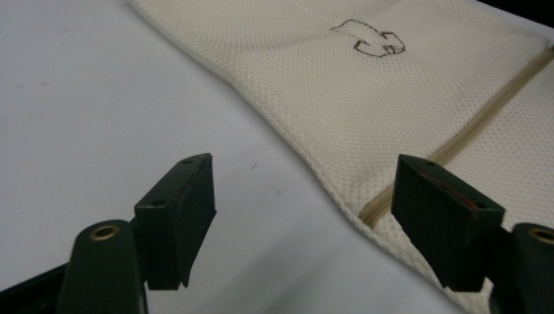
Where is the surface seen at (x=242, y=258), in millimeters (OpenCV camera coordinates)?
(-16, 47, 133)

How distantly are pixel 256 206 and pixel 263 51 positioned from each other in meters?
0.138

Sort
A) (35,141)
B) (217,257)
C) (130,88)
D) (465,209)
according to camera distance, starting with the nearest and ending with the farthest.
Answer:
(465,209)
(217,257)
(35,141)
(130,88)

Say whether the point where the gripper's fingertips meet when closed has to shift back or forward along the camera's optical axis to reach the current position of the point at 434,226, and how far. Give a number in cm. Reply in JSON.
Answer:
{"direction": "back", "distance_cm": 3.3}

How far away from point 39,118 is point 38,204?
0.208 ft

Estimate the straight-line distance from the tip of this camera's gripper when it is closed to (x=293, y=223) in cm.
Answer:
4.3

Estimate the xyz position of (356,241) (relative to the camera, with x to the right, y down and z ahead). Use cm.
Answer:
(4.0, 4.3, 14.4)

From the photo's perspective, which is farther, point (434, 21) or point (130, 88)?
point (434, 21)

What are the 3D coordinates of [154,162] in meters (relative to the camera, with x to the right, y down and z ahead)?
(-0.069, 0.003, 0.160)

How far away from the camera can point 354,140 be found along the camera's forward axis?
0.186 m

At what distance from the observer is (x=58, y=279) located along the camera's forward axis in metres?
0.062

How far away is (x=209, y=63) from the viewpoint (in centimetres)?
21.4

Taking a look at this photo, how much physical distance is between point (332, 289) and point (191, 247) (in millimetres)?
78

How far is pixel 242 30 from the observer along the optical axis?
255mm

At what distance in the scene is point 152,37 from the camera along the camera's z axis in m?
0.236

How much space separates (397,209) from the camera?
0.099 metres

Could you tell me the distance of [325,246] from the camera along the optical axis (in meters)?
0.141

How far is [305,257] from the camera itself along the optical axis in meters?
0.137

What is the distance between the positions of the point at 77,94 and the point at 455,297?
240 mm

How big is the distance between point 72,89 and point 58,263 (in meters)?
0.120

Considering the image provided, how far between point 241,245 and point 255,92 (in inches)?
4.25

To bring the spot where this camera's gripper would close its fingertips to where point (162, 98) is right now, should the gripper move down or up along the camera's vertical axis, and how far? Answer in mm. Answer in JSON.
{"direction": "up", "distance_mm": 47}

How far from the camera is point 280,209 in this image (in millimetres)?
151

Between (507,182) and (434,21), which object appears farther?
(434,21)

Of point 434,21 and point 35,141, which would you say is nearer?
point 35,141

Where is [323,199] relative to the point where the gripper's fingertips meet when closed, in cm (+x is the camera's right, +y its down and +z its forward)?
(1.6, 1.6, 4.3)

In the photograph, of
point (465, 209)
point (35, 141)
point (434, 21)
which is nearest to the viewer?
point (465, 209)
